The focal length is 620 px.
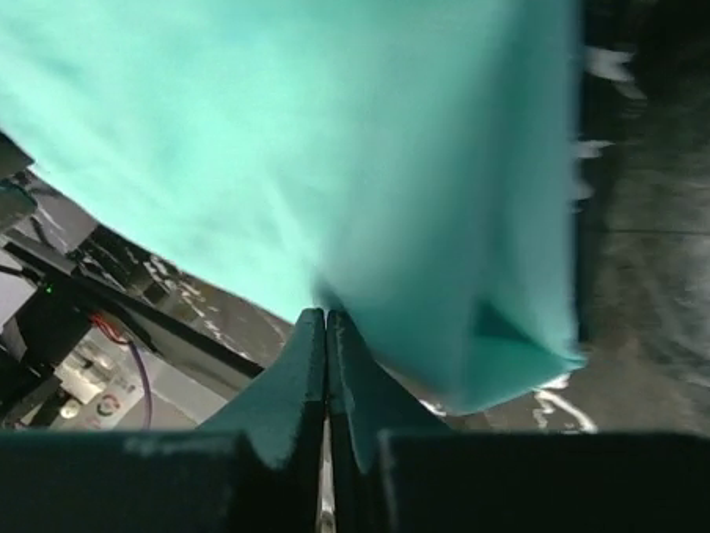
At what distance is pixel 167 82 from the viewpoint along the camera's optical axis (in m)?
0.130

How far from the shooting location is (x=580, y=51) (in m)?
0.086

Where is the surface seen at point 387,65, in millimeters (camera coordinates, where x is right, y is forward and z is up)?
(5, 97, 32)

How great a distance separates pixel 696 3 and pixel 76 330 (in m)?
0.582

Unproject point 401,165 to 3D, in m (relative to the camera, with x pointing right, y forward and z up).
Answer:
(0.008, 0.114, 0.019)

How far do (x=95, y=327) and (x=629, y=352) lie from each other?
543 millimetres

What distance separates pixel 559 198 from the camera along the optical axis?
109mm

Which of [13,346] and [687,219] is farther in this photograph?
[13,346]

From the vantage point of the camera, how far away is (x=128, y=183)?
18.5 cm

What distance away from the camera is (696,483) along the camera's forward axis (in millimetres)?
34

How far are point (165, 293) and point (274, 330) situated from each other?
11.2cm

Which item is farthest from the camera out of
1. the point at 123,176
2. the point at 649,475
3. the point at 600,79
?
the point at 123,176

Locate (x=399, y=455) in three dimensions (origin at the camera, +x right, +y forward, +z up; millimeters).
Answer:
(2, 34, -10)

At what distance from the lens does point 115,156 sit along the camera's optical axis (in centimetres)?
17.4

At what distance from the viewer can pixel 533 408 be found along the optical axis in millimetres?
196

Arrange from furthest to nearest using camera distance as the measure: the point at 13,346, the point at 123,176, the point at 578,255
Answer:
the point at 13,346 → the point at 123,176 → the point at 578,255

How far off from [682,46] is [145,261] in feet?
1.016

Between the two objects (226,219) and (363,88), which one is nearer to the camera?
(363,88)

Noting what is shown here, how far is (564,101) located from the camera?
91 millimetres

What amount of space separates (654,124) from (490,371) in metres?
0.082

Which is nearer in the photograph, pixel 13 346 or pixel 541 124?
pixel 541 124

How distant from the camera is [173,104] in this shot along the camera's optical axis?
0.135m

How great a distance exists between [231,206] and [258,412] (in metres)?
0.082
